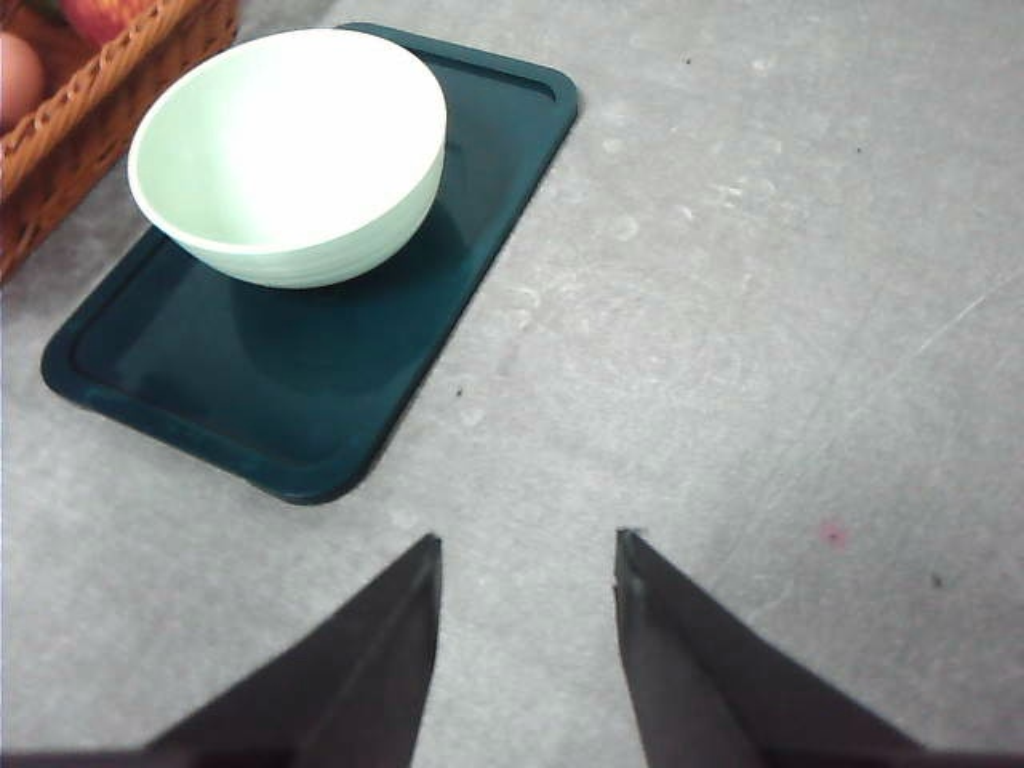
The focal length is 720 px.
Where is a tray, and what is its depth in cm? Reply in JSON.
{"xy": [282, 388], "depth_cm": 31.3}
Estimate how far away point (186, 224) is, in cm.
30.8
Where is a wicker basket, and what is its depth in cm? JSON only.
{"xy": [69, 143], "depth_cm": 34.9}
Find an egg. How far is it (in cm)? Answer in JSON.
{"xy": [23, 79], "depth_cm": 37.2}
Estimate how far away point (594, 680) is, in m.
0.253
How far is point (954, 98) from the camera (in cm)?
38.3
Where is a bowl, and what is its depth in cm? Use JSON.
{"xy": [285, 160], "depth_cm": 35.4}
